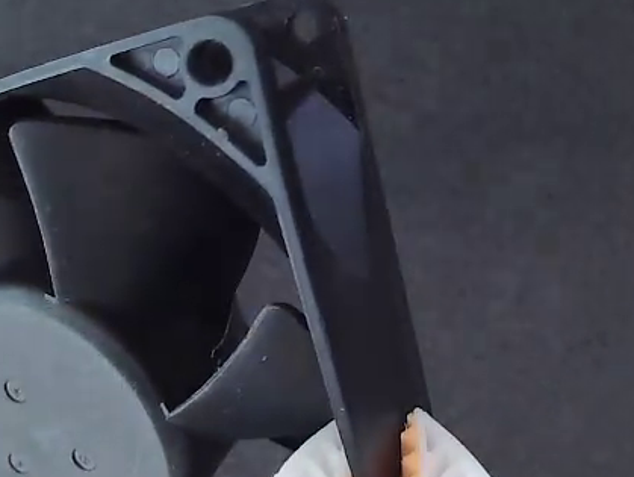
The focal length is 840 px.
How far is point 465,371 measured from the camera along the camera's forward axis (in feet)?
0.78

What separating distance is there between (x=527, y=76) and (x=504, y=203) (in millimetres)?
37

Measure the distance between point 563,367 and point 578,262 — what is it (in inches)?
1.22

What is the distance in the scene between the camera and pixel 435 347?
0.24 m

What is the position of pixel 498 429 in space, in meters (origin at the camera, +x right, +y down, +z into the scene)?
(0.053, 0.056, 0.238)

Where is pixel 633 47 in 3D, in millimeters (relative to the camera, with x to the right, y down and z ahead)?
(86, -54, 211)

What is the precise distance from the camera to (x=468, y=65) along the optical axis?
0.22 meters

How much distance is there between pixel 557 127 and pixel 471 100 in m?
0.03

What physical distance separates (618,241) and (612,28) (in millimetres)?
61

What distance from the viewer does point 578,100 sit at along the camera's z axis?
8.58 inches

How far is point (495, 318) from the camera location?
0.766 ft

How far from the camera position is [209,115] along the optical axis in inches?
4.35

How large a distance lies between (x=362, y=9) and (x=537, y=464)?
0.14 m

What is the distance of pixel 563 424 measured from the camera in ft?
0.77

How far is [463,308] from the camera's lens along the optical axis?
235 mm

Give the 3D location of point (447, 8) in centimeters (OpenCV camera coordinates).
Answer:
(3.5, -6.5, 22.2)

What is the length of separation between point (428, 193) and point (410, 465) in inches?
4.51

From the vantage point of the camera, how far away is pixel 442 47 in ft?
0.74
